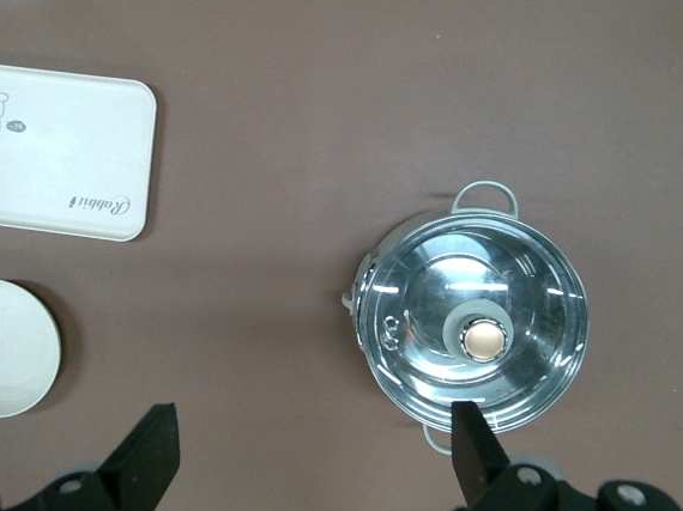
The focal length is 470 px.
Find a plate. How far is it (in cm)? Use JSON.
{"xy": [8, 332], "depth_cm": 66.0}
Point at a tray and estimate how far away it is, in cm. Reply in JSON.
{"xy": [56, 144], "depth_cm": 64.1}
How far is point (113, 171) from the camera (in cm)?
63.9
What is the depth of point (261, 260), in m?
0.639
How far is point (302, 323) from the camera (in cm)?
64.2
